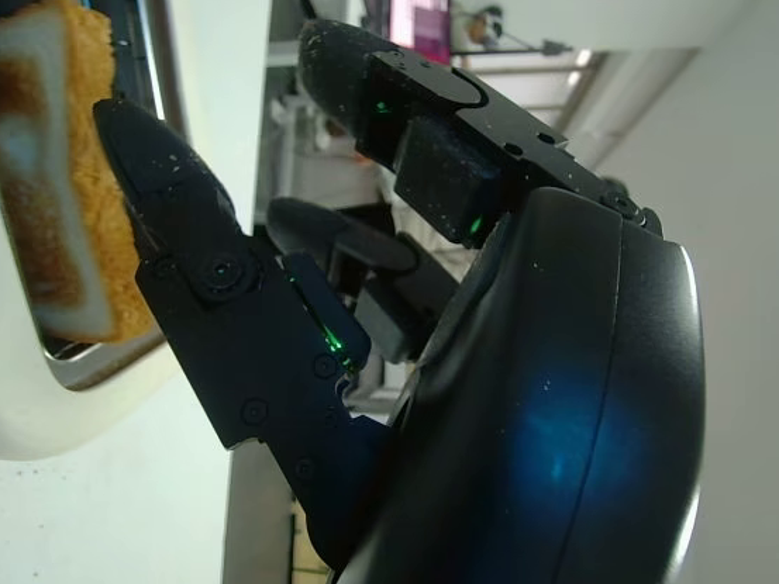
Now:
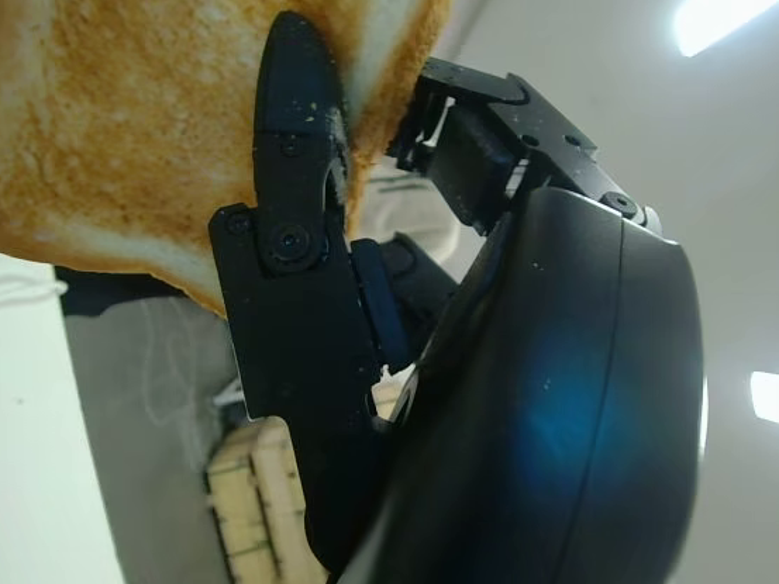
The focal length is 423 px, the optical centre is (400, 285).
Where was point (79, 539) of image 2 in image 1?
[203, 518]
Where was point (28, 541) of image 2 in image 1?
[170, 508]
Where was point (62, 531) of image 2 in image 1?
[194, 507]
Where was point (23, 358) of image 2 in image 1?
hidden
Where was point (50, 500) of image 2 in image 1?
[194, 478]
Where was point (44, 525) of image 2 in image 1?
[184, 498]
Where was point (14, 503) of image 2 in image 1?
[172, 473]
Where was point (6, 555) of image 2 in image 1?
[153, 515]
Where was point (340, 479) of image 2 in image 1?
on the gripper
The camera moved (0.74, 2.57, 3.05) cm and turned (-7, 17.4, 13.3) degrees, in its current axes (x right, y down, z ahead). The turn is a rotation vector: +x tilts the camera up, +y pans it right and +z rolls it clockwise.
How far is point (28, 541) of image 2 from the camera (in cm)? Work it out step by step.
Match in image 1: (170, 508)
Lens distortion: too large to triangulate
Depth: about 32.4 cm
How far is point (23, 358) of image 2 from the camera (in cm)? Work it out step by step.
Match in image 1: hidden, so can't triangulate
Depth: about 35.5 cm
